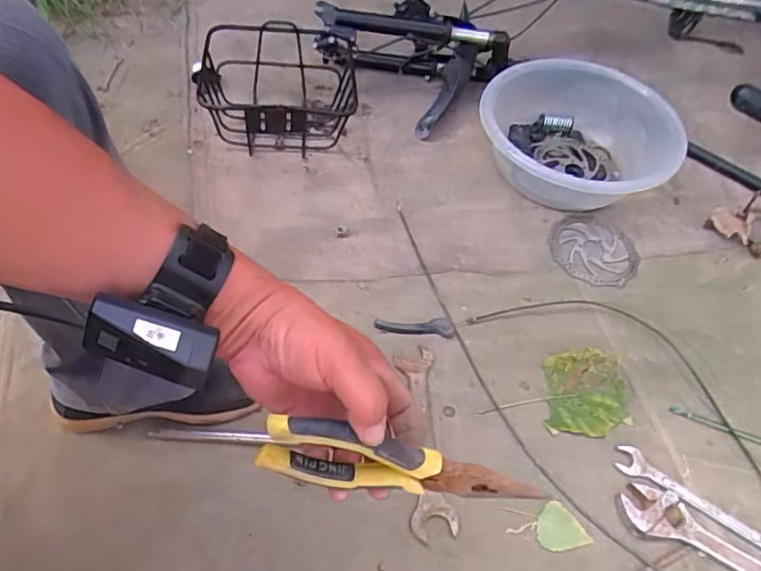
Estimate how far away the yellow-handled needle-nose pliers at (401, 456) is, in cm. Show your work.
Edge pixels: (265, 426), (547, 497)
Physical size across the view ≈ 18.5 cm
Apparent size = √((547 − 265)² + (497 − 426)²) = 291 px
Focal length ≈ 540 px
Distance = focal length × physical size ÷ apparent size = 540 × 18.5 ÷ 291 = 34.3 cm
